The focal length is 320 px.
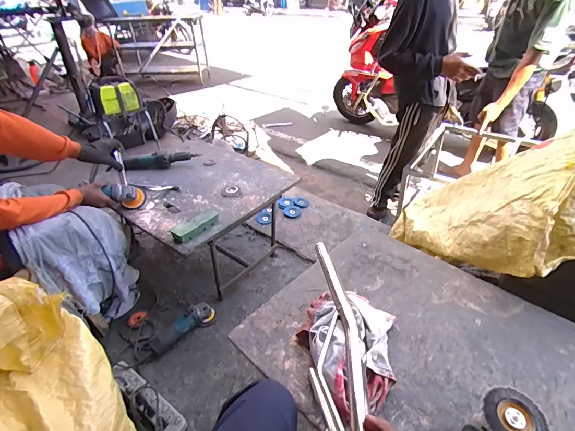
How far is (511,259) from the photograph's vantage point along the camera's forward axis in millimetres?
833

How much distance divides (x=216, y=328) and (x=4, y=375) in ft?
2.062

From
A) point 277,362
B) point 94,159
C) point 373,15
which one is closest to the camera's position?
point 277,362

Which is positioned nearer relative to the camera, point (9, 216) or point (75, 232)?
point (9, 216)

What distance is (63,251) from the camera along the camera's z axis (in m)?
1.057

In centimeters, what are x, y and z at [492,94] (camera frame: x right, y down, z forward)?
(117.9, -69.7, 185.9)

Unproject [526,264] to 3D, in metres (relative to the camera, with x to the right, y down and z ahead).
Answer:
(0.575, 0.119, 0.779)

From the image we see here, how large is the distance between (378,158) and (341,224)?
102.7cm

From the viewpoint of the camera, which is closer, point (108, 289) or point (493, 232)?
point (493, 232)

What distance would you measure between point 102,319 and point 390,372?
3.641 ft

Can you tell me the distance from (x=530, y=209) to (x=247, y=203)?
36.01 inches

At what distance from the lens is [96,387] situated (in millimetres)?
909

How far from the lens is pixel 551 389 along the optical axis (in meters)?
0.648

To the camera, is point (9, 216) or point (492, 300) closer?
point (492, 300)

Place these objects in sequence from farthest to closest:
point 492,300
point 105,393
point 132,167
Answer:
1. point 132,167
2. point 105,393
3. point 492,300

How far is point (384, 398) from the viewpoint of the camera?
0.630 metres

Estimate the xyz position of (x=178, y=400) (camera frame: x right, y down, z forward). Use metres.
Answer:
(-0.357, 0.607, 1.062)

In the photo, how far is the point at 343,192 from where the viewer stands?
7.671 ft

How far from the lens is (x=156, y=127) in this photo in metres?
2.645

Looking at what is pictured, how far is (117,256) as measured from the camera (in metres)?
1.244

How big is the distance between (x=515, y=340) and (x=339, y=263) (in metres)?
0.445

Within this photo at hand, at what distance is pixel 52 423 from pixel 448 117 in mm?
2061

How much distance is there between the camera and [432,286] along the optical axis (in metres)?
0.871
